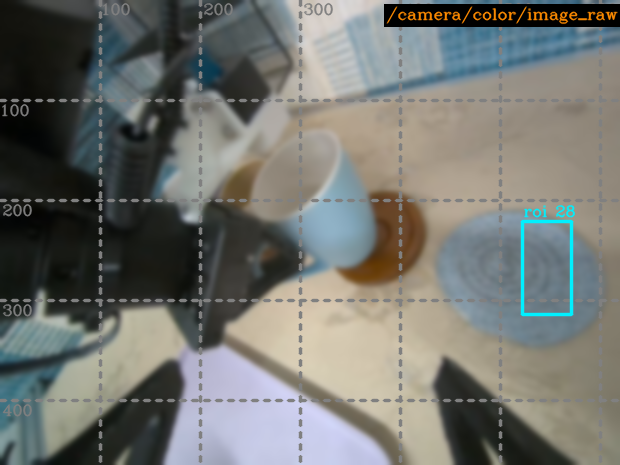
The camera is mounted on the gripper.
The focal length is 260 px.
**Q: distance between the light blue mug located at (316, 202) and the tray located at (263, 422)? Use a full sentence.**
The vector from the light blue mug located at (316, 202) to the tray located at (263, 422) has a length of 220 mm.

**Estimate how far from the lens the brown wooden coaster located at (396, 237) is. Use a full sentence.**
The brown wooden coaster located at (396, 237) appears at a camera distance of 279 mm.

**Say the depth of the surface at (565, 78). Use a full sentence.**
The camera depth at the surface at (565, 78) is 276 mm.

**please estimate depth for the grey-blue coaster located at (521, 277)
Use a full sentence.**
In this image, the depth of the grey-blue coaster located at (521, 277) is roughly 207 mm.

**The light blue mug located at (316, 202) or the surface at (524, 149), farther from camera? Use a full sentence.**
Of the light blue mug located at (316, 202) and the surface at (524, 149), the more remote from the camera is the surface at (524, 149).

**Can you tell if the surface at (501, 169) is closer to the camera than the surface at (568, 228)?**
nope

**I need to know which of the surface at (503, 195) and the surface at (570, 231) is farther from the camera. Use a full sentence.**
In terms of distance to the camera, between the surface at (503, 195) and the surface at (570, 231) the larger belongs to the surface at (503, 195).

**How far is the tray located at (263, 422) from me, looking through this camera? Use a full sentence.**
The estimated depth of the tray located at (263, 422) from the camera is 264 mm.

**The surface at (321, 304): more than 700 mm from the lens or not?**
nope

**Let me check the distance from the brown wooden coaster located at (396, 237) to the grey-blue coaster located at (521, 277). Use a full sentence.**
As the crow flies, the brown wooden coaster located at (396, 237) to the grey-blue coaster located at (521, 277) is 108 mm.

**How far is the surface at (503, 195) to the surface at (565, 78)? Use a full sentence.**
A string stretched from the surface at (503, 195) to the surface at (565, 78) would measure 149 mm.

